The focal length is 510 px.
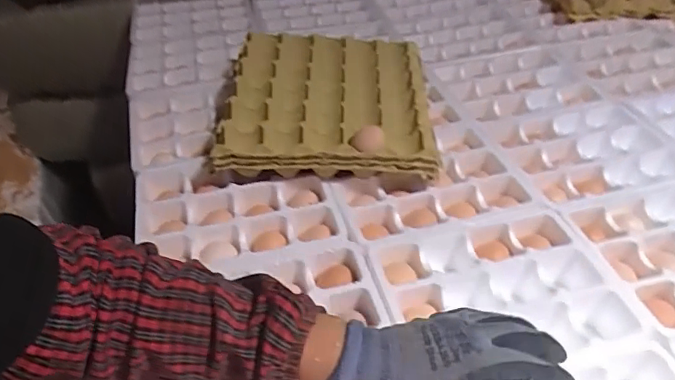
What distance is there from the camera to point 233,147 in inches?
25.62

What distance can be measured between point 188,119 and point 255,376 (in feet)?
1.863

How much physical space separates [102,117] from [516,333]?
134.7 centimetres

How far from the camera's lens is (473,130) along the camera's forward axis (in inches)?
32.31

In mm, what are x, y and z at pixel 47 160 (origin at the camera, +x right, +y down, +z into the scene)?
(-885, -90, 1554)

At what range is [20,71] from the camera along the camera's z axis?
1.533 metres

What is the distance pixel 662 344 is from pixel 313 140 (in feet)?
1.465

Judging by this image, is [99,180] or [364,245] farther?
[99,180]

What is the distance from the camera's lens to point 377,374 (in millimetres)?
348

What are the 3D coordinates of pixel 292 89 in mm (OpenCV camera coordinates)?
(-67, -149, 760)

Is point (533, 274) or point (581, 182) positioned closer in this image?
point (533, 274)

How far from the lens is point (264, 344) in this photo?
13.78 inches

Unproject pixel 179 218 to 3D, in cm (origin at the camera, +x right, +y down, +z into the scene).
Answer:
(-20.4, 3.7, 65.5)

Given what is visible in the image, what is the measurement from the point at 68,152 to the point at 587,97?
1392 millimetres

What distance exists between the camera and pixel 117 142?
4.708 feet

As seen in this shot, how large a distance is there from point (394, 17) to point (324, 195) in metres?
0.784

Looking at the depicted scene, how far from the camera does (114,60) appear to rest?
4.457ft

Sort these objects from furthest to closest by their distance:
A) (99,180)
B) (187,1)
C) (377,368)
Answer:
(99,180) → (187,1) → (377,368)

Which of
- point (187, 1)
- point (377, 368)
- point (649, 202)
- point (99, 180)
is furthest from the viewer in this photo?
point (99, 180)

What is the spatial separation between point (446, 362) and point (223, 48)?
84.0 cm

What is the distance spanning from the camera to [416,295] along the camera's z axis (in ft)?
1.805

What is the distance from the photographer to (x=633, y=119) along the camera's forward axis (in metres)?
0.830

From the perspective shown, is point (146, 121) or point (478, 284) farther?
point (146, 121)
